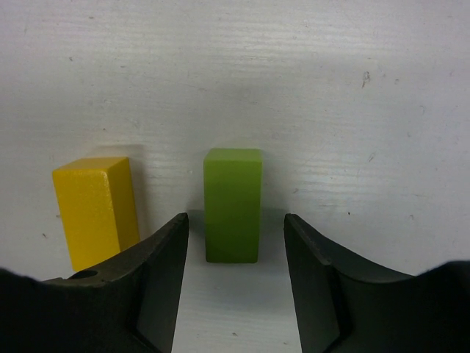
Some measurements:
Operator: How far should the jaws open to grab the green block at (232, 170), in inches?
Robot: Around 0.9 in.
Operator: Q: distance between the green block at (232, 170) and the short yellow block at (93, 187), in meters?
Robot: Around 0.059 m.
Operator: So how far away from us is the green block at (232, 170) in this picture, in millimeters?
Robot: Around 120 mm.
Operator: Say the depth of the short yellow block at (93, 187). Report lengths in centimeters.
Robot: Around 12.1 cm.
